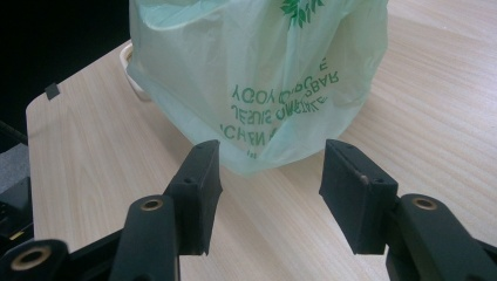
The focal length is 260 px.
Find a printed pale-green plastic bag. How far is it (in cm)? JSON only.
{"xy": [252, 68], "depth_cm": 14.1}
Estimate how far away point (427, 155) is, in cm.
20.5
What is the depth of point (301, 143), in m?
0.156
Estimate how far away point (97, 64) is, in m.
0.449
